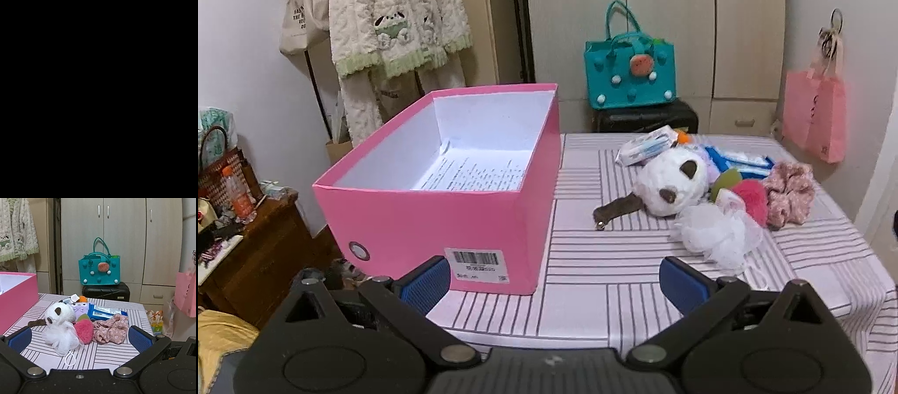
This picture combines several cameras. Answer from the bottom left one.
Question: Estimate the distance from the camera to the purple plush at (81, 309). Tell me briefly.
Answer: The depth is 460 mm.

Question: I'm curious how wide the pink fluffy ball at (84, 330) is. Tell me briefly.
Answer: Something like 44 mm.

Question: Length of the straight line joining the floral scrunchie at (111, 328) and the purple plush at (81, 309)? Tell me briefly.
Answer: 128 mm

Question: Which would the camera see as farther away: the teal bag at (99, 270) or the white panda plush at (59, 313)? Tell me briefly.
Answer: I think the teal bag.

